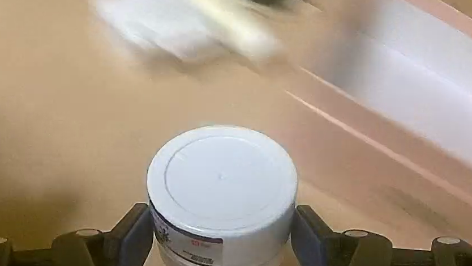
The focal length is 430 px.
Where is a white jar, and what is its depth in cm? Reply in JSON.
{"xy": [222, 187], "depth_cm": 11.6}
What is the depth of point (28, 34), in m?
0.311
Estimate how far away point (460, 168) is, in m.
0.200
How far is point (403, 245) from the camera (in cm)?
24.7
